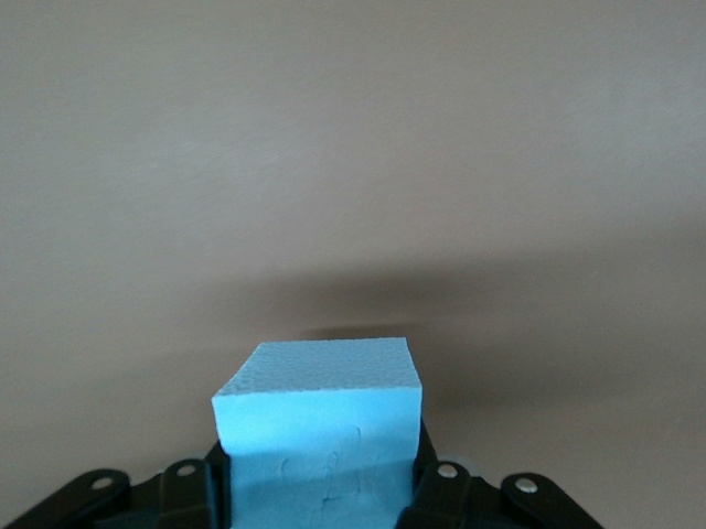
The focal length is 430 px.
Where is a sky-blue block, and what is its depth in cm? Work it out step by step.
Pixel: (320, 418)
Opposite edges: (218, 433), (418, 433)
Size in pixels = 418 − 218 = 200 px
Actual size ≈ 5.6 cm
Distance from the camera = focal length × actual size ÷ size in pixels = 430 × 5.6 ÷ 200 = 12.0 cm
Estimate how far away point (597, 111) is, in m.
0.241
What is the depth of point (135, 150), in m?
0.218
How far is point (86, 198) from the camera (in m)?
0.218
